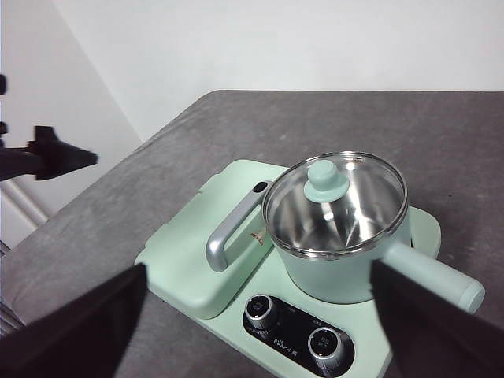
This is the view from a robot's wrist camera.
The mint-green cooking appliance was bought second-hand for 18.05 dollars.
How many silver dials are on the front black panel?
Two dials
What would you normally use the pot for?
Cooking food
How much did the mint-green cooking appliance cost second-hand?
It cost 18.05 dollars.
The spot at (346, 279) relative to the end effector axis, up/down, as seen from the wrist camera? Give it in m. Format: JSON Positive means up.
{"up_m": -0.143}
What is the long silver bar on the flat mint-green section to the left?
A handle
Fingertips to the lid at (335, 201): how far? Give it in m. Format: JSON
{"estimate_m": 0.254}
